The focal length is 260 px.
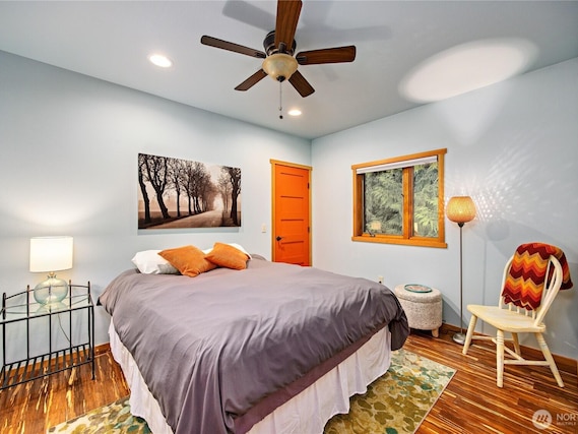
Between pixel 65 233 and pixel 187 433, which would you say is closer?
pixel 187 433

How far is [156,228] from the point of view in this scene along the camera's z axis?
298 cm

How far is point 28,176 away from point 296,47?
2.53 meters

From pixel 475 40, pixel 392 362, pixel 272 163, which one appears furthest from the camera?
pixel 272 163

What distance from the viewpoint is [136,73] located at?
8.37 feet

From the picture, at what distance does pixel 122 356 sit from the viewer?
2134 millimetres

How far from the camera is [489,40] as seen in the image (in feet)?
6.44

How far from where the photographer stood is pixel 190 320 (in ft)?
4.71

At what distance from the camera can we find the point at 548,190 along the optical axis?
2300mm

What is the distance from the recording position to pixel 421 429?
1.60m

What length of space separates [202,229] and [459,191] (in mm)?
3103

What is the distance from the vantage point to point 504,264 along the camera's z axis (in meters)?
2.55

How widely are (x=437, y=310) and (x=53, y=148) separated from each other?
13.5ft

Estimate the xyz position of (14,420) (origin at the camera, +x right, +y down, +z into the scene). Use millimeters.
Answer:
(-1783, 1327, 1781)

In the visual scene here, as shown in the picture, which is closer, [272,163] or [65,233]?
[65,233]

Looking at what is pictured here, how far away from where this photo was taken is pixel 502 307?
244 centimetres

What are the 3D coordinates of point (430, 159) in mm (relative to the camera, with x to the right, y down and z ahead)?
(1749, -713, 3117)

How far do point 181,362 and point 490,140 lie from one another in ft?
10.9

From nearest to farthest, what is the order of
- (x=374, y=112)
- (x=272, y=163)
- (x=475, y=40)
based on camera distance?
1. (x=475, y=40)
2. (x=374, y=112)
3. (x=272, y=163)

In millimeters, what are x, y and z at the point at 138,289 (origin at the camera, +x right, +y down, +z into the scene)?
(-1170, 566, 2092)

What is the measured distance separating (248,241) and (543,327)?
3.19 meters

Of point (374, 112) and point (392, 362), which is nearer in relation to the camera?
point (392, 362)

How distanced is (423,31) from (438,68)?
0.61 metres
